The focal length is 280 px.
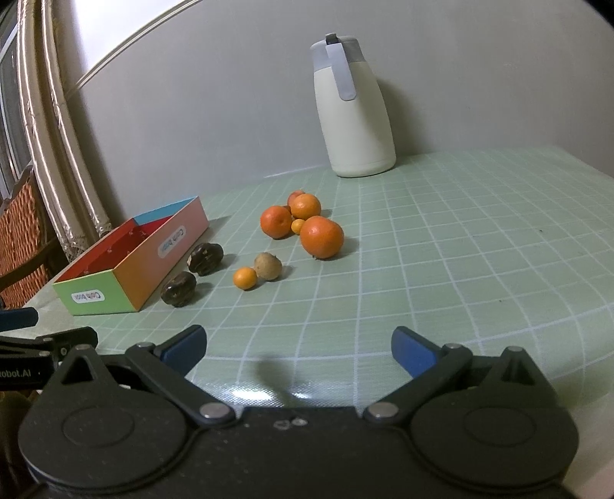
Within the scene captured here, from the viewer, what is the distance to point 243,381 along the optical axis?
16.5cm

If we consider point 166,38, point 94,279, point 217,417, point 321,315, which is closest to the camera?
point 217,417

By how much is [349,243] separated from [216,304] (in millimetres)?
146

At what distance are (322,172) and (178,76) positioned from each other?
450 millimetres

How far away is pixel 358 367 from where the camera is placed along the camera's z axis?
0.153 metres

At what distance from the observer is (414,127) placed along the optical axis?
20.88 inches

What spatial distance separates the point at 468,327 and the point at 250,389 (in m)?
0.138

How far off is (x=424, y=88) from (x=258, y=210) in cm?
43.3

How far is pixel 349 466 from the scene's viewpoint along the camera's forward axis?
41mm

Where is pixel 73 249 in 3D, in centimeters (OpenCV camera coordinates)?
(-75.0, -3.8, 73.2)

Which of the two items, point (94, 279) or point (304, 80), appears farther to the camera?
point (304, 80)

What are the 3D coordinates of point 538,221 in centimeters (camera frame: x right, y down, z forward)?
(25.0, -4.1, 22.0)

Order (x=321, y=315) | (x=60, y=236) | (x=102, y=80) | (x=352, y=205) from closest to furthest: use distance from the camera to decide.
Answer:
(x=321, y=315) → (x=352, y=205) → (x=102, y=80) → (x=60, y=236)

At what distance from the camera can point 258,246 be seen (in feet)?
1.153

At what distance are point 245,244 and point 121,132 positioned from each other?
0.667 m

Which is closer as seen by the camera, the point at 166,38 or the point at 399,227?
the point at 399,227

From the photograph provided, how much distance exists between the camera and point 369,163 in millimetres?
473

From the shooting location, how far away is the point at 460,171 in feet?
1.323

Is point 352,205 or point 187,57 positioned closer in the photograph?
point 352,205

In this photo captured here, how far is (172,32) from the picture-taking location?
0.504 m

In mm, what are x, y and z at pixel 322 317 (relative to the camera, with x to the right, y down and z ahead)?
(17, 40, 202)

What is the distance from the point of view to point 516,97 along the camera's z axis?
0.421 metres

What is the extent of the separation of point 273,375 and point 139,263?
0.230 meters
